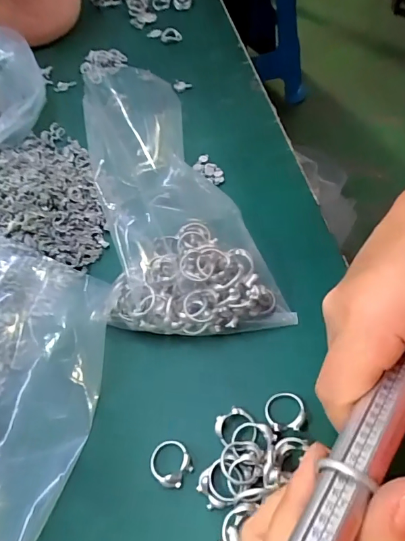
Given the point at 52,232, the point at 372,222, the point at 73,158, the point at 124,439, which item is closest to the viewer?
the point at 124,439

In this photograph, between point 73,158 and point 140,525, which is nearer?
point 140,525

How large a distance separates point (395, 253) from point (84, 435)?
210mm

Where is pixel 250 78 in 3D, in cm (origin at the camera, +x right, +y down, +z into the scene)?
(4.8, -19.5, 42.7)

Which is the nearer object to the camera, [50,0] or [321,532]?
[321,532]

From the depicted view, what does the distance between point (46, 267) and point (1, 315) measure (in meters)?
0.05

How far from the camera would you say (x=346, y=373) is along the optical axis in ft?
0.57

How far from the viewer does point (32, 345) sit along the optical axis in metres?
0.30

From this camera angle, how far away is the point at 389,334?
0.17 m

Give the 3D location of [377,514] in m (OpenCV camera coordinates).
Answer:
(0.058, 0.080, 0.138)

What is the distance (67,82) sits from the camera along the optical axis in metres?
0.46

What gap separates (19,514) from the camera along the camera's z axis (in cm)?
24.5

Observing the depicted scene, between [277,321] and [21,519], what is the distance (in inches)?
7.75

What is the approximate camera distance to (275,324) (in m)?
0.29

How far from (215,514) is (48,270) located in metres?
0.21

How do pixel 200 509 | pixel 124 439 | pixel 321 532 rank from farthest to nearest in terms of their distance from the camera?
pixel 124 439 > pixel 200 509 > pixel 321 532

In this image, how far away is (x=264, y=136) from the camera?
1.270ft

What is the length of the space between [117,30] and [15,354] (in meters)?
0.41

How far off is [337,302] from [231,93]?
302 millimetres

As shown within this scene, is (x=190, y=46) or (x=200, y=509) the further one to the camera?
(x=190, y=46)

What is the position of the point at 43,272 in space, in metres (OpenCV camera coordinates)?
(-0.121, 0.001, 0.321)

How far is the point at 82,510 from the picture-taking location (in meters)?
0.24

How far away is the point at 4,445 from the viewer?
0.27m
